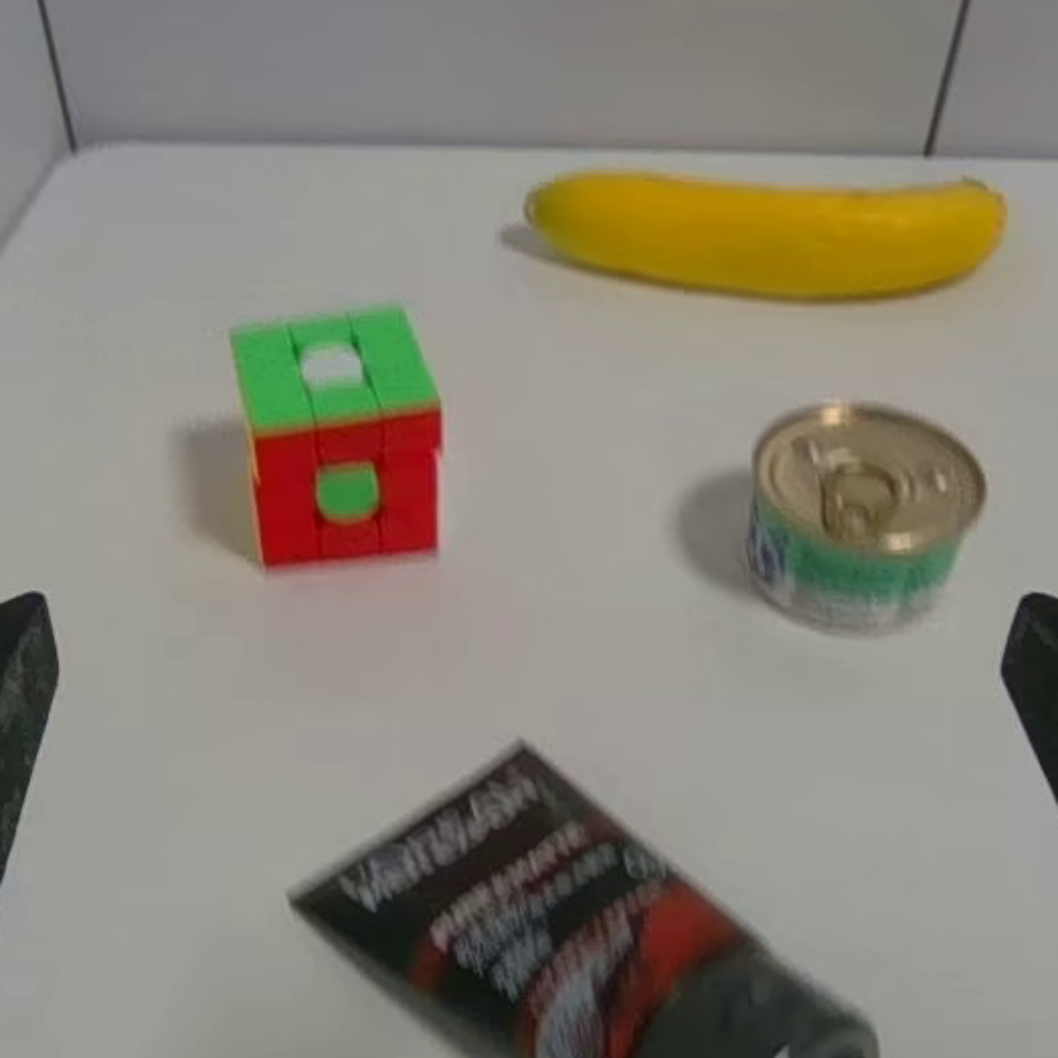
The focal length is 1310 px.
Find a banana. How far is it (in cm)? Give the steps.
Position in the image: (698, 233)
Opposite edges: (538, 232), (997, 242)
Size in the image = sqrt((997 - 538)**2 + (242 - 232)**2) = 459 px
Real size ~ 17.5 cm
Depth = focal length * real size / size in the image = 1310 * 17.5 / 459 = 49.9 cm
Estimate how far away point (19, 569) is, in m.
0.42
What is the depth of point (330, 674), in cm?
38.0
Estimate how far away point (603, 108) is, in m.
0.59
